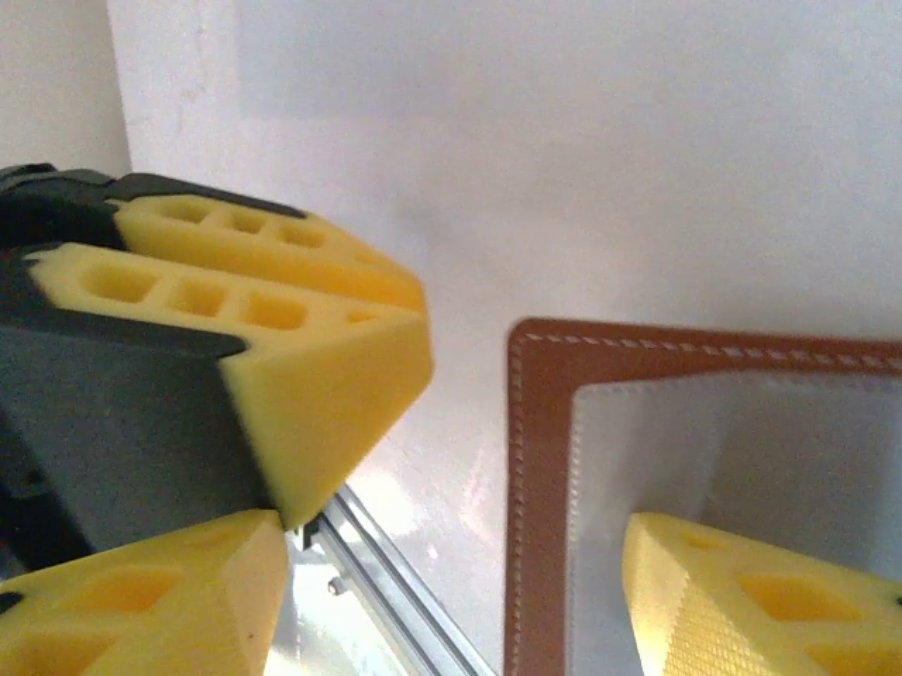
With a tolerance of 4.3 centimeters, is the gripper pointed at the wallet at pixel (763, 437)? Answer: No
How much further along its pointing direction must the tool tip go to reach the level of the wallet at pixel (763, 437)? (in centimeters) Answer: Approximately 0.8 centimeters
